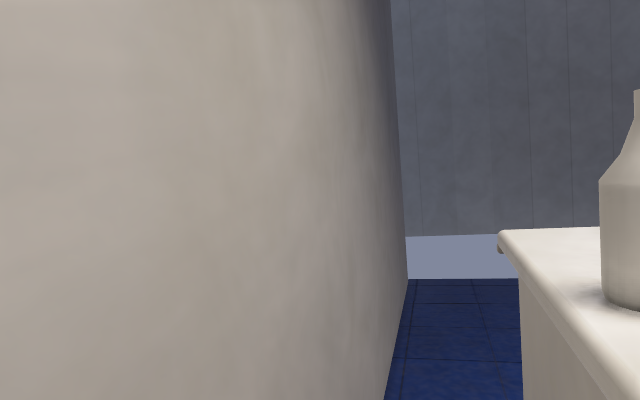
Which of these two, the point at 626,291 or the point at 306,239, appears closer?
the point at 626,291

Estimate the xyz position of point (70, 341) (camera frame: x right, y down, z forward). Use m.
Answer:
(-0.192, 0.109, 0.337)

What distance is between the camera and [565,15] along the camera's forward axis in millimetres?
5163

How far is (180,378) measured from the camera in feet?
1.550

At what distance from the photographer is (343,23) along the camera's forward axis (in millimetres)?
1505

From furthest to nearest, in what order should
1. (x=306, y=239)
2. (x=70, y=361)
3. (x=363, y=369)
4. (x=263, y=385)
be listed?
(x=363, y=369)
(x=306, y=239)
(x=263, y=385)
(x=70, y=361)

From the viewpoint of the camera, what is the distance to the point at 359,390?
1.423m

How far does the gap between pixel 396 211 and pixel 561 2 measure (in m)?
3.966

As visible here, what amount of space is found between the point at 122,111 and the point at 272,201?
381mm

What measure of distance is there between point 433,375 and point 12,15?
2.199 metres

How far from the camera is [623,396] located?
1.116 ft

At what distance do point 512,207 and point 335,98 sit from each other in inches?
191.04

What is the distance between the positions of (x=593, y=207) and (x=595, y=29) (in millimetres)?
2094

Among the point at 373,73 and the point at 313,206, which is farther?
the point at 373,73

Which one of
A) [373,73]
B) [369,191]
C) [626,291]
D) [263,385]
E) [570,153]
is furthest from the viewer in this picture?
[570,153]

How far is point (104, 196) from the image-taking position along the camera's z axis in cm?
37.9

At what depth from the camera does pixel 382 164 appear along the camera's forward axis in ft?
7.837

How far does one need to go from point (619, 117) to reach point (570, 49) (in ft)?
3.228

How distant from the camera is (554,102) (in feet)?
17.329

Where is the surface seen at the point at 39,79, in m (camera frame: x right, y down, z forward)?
(-0.207, -0.089, 0.323)

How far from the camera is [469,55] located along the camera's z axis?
5472 mm

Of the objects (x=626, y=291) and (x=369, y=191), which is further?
(x=369, y=191)

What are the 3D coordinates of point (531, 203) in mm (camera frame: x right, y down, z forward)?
(2646, 44, 5457)
